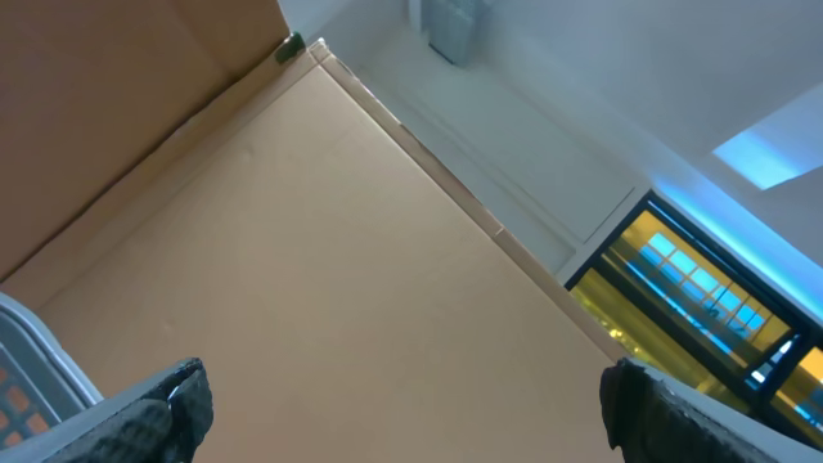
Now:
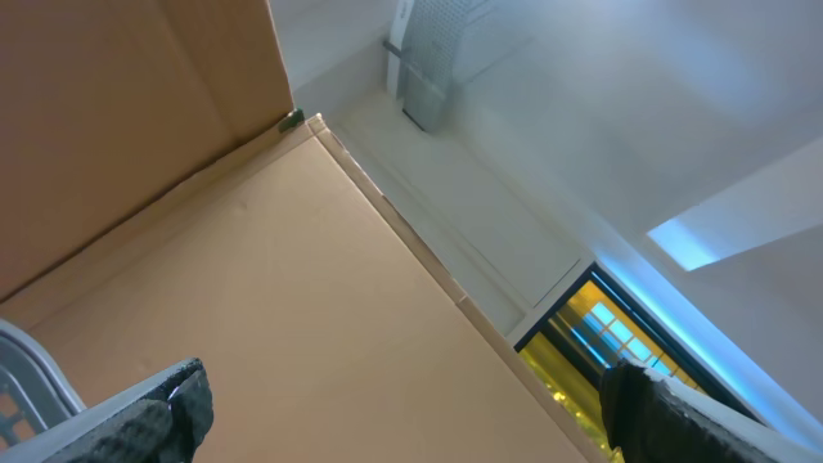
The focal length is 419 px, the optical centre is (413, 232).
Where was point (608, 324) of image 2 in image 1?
[668, 256]
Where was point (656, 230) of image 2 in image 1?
[723, 148]
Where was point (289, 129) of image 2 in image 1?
[290, 59]
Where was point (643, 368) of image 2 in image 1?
on the gripper
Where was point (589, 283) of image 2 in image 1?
[645, 213]
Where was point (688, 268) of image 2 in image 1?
[763, 186]
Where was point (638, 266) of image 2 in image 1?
[702, 190]
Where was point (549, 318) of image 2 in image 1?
[602, 253]
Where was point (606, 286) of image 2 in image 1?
[664, 215]
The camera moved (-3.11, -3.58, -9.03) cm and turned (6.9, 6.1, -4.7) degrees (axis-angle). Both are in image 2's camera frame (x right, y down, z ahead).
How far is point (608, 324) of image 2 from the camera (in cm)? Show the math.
Same point in image 1: (668, 256)
Lens distortion: small
With the camera's turn undone = (668, 256) rotated by (-6.9, -6.1, 4.7) degrees = (609, 323)
Disparity in x = 609 − 608 = 1 px, too small to triangulate
Depth ≈ 255.3 cm
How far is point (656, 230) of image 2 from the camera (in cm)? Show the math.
Same point in image 1: (723, 148)
Lens distortion: small
With the camera's turn undone = (723, 148) rotated by (-6.9, -6.1, 4.7) degrees = (659, 225)
Disparity in y = 225 − 230 = -5 px, too small to triangulate
Depth ≈ 222.4 cm
